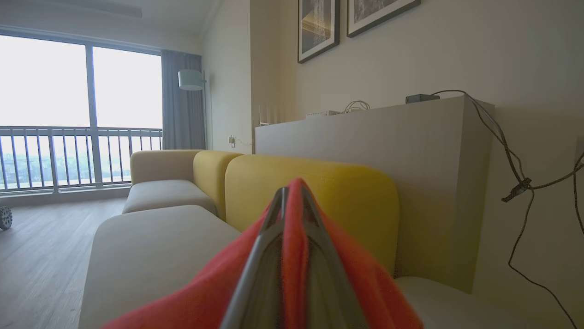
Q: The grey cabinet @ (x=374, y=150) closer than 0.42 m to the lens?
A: No.
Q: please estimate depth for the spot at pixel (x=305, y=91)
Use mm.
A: 1534
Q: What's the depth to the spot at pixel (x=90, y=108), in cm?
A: 234
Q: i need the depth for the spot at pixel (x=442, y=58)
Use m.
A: 0.82
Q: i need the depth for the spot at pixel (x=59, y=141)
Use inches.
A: 87
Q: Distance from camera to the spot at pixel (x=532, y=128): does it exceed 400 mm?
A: Yes.
